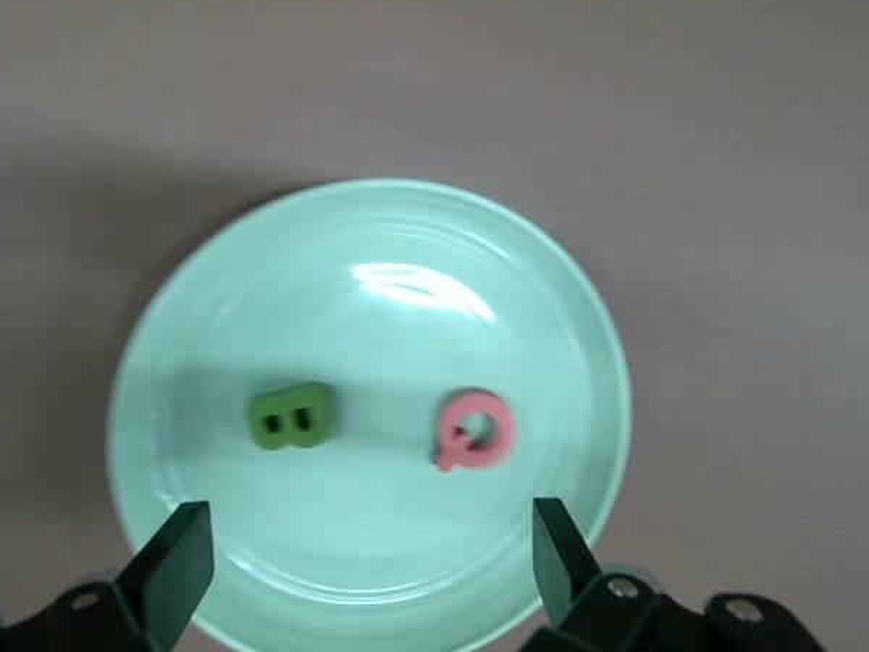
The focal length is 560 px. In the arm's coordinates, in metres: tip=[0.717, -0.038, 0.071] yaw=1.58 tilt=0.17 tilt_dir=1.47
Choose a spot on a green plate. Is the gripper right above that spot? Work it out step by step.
Green plate: at (403, 293)
Going straight down, the gripper lands at: (353, 432)
Error right in the picture ≈ 0.022 m
Error up in the picture ≈ 0.056 m
Picture right, in the arm's axes = (cos(yaw), sin(yaw)) = (cos(1.58), sin(1.58)) = (-0.009, 1.000)
Picture up, in the arm's axes = (-sin(yaw), cos(yaw)) = (-1.000, -0.009)
Move = error right × picture right + error up × picture up = 0.022 × (-0.009, 1.000) + 0.056 × (-1.000, -0.009) = (-0.056, 0.021) m
Goal = tip + move = (0.717, -0.038) + (-0.056, 0.021) = (0.661, -0.017) m
Length of the move = √((-0.056)² + 0.021²) = 0.060 m
Lined up (within 0.02 m)? 0.060 ≥ 0.02, so no
